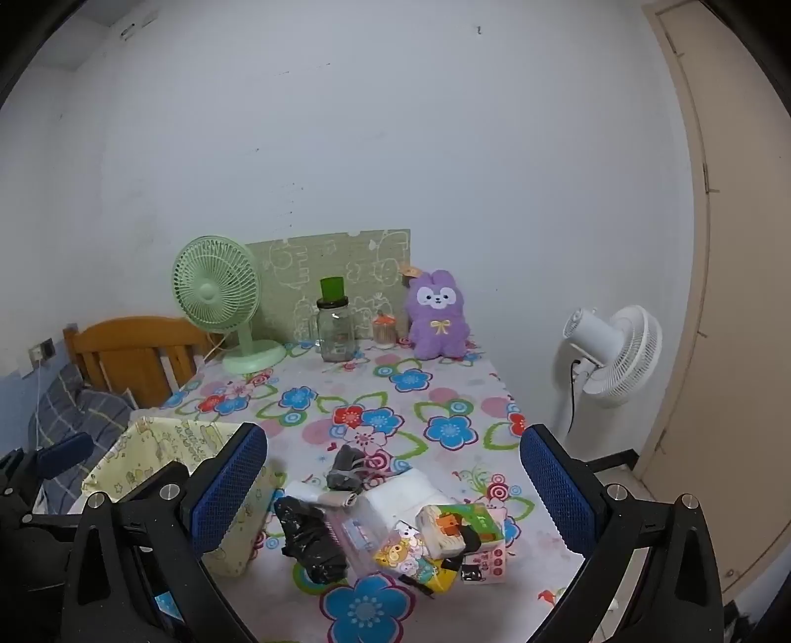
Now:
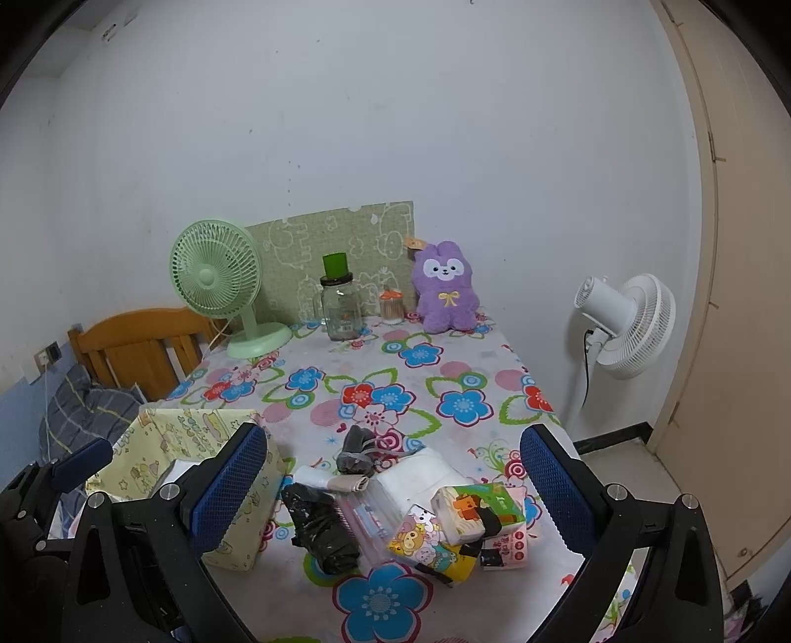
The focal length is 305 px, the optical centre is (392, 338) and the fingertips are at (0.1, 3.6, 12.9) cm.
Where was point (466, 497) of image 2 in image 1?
[448, 515]
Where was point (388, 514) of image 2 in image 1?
[375, 529]
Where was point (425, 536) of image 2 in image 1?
[409, 550]
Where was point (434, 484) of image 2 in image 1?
[419, 503]
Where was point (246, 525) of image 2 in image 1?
[239, 533]
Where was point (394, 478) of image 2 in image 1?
[381, 495]
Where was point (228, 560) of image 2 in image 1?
[222, 565]
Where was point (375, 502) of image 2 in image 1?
[362, 518]
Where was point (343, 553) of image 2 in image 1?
[331, 564]
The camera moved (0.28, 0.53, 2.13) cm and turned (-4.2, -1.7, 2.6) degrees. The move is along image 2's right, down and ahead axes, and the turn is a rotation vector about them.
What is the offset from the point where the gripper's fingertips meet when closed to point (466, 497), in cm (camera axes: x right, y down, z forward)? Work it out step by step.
Match in image 1: (448, 515)
Lens distortion: too large to triangulate
Depth by eye ≈ 23.2 cm
Right of the camera ≈ 6.3 cm
Down from the camera ≈ 13.6 cm
From the fingertips = (right, down, depth) - fingertips = (6.3, 13.6, 23.2) - (0.1, 3.6, 12.9) = (6.2, 10.0, 10.3) cm
Is that point where the fingertips would close? no
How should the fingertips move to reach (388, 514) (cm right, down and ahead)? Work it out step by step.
Match in image 1: (375, 529)
Lens distortion: too large to triangulate
Depth by eye ≈ 25.9 cm
Right of the camera ≈ -0.4 cm
Down from the camera ≈ 16.8 cm
From the fingertips = (right, down, depth) - fingertips = (-0.4, 16.8, 25.9) - (0.1, 3.6, 12.9) = (-0.5, 13.2, 13.0) cm
Is that point where the fingertips would close? no
